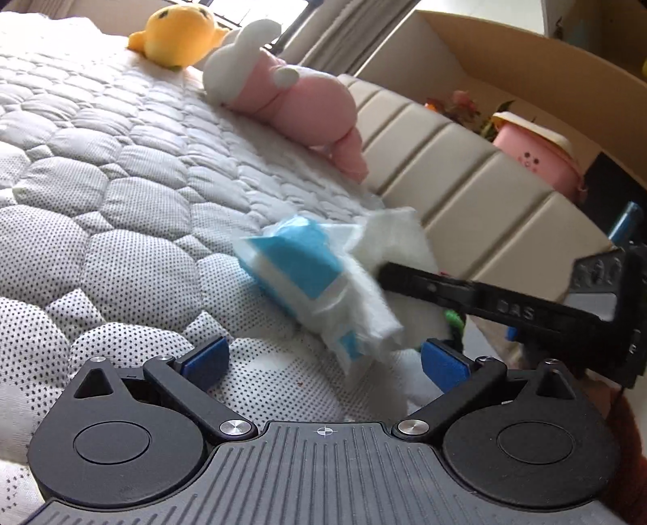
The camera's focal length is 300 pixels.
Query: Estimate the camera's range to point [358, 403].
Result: 6.8 inches
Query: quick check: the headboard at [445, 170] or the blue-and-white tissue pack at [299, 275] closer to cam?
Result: the blue-and-white tissue pack
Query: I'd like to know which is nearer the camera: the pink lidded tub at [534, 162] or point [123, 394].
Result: point [123, 394]
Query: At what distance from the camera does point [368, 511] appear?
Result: 1.5 inches
